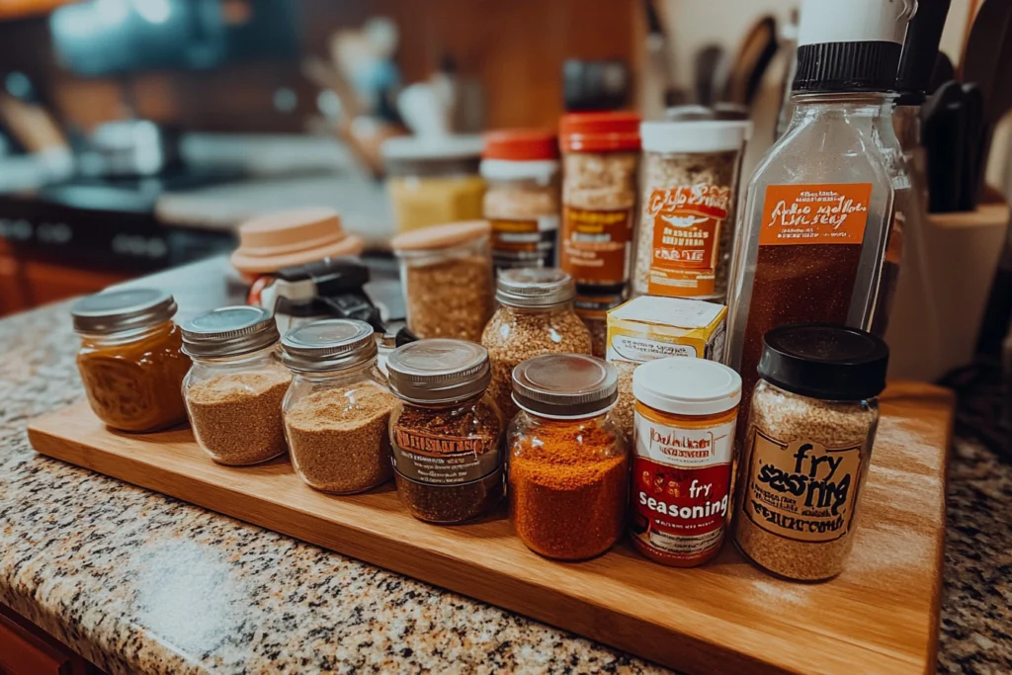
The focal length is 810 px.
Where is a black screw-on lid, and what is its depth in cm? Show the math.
Location: (825, 362)
Edges: (762, 353), (885, 370)
Span in pixels = sqrt((885 - 762)^2 + (370 - 353)^2) = 124 px
Actual span ≈ 5.1 cm
Distance from the camera = focal length * actual span / span in pixels = 810 * 5.1 / 124 = 33.3 cm
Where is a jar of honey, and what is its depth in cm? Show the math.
Location: (131, 359)
Edges: (114, 291), (150, 430)
Span in pixels = sqrt((150 - 114)^2 + (430 - 291)^2) = 144 px
Actual span ≈ 8.5 cm
Distance from the camera = focal length * actual span / span in pixels = 810 * 8.5 / 144 = 47.8 cm
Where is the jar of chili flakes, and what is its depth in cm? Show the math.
Location: (446, 430)
Edges: (435, 339), (456, 521)
Span in pixels = sqrt((456 - 435)^2 + (521 - 339)^2) = 183 px
Actual span ≈ 8.8 cm
Distance from the camera = focal length * actual span / span in pixels = 810 * 8.8 / 183 = 39.0 cm
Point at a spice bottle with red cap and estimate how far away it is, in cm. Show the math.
Location: (522, 197)
Edges: (518, 128), (524, 266)
Span in pixels = sqrt((524 - 518)^2 + (266 - 128)^2) = 138 px
Actual span ≈ 9.2 cm
Distance from the camera = focal length * actual span / span in pixels = 810 * 9.2 / 138 = 54.0 cm
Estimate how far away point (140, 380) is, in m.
0.473
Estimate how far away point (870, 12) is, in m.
0.355
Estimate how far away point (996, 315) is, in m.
0.629
